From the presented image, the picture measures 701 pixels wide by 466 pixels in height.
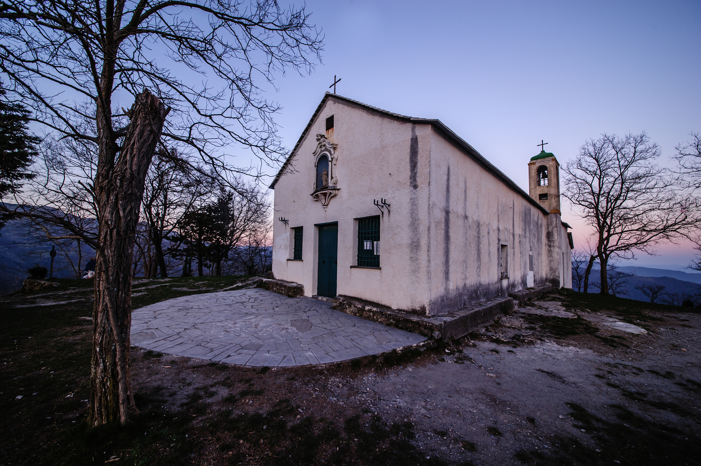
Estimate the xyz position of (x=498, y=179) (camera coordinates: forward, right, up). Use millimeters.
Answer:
(10117, 5722, 2089)

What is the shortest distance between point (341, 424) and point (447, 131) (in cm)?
658

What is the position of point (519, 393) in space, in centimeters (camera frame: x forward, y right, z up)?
(390, 253, -240)

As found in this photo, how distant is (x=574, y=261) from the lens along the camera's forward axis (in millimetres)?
26297

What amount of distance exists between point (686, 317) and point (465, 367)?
1145 centimetres

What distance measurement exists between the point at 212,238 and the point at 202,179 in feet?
64.3

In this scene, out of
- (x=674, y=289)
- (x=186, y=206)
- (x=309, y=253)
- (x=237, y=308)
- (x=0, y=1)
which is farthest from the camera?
(x=674, y=289)

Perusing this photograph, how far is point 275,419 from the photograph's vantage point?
292cm

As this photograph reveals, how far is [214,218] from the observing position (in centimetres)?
2152

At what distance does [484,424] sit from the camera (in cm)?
312

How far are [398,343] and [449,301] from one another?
2.44 metres

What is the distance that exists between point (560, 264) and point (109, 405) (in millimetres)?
20869

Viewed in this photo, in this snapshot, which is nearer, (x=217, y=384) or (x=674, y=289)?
(x=217, y=384)

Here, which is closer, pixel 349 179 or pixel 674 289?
pixel 349 179

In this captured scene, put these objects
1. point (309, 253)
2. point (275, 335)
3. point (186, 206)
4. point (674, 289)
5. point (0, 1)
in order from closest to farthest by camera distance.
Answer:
point (0, 1) < point (275, 335) < point (309, 253) < point (186, 206) < point (674, 289)

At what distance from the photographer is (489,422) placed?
10.3 ft

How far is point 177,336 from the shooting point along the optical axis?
5.15 metres

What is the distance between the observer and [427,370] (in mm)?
4496

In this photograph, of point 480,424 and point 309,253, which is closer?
point 480,424

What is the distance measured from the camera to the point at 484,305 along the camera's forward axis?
7613mm

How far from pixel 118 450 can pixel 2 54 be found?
3804 mm

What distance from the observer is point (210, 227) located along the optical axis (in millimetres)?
21297

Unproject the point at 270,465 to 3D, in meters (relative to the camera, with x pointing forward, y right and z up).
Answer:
(2.32, -0.71, -2.07)
